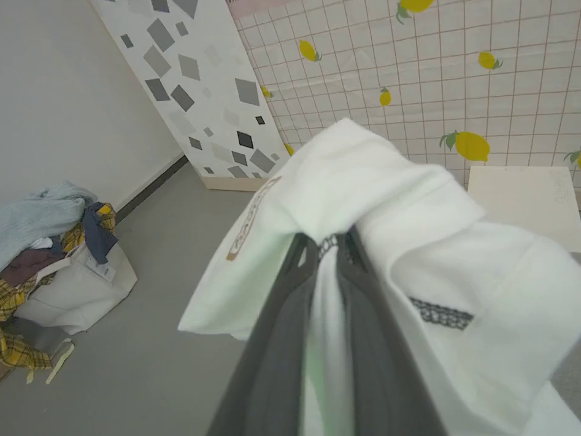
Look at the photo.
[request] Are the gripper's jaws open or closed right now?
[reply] Closed on the fabric
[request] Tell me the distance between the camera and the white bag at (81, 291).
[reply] Around 38.7 inches.
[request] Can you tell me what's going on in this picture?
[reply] A gripper is holding up a piece of white fabric above a grey floor, with a pile of clothes to the left and a lemon-patterned surface behind.
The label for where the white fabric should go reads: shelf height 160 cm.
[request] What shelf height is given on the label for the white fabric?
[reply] The label gives a shelf height of 160 cm.
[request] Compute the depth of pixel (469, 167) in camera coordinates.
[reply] Around 30.4 inches.
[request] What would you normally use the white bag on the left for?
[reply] Holding or carrying things
